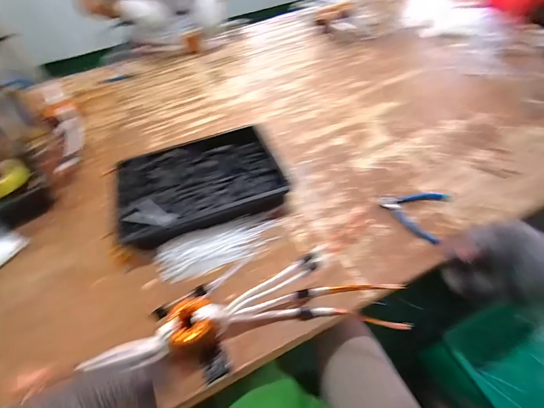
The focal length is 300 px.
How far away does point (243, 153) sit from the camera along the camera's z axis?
72.2 cm

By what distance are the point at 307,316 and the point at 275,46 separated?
101.3 centimetres

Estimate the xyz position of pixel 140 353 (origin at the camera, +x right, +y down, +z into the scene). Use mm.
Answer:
(-190, 216, 429)

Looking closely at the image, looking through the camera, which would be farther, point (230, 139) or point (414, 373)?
point (414, 373)

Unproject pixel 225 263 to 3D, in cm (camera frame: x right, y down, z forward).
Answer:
(-9.1, 11.7, 58.3)

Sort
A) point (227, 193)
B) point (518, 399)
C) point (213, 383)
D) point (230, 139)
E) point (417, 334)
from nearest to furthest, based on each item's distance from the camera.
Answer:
1. point (213, 383)
2. point (227, 193)
3. point (230, 139)
4. point (518, 399)
5. point (417, 334)

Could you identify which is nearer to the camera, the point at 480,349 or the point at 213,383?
the point at 213,383

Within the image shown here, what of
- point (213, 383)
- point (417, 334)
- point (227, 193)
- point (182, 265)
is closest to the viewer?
point (213, 383)

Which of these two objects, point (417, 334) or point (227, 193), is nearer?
point (227, 193)

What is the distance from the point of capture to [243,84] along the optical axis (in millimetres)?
995

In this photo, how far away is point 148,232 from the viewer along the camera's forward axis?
0.61 meters

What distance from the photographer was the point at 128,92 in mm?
1031

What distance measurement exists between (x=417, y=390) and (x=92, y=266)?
48.02 inches

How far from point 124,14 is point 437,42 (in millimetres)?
1149

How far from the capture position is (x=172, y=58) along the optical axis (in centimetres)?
113.7

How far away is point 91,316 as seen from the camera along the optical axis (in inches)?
20.60

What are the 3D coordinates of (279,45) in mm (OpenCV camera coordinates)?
(30, -604, 1127)

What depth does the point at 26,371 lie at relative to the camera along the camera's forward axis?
45.9cm

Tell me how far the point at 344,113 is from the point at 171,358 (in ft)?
2.33

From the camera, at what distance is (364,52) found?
3.370 ft

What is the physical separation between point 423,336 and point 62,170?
1250 mm

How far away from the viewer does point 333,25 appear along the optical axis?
3.638 ft

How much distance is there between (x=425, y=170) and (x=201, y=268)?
53.9 cm
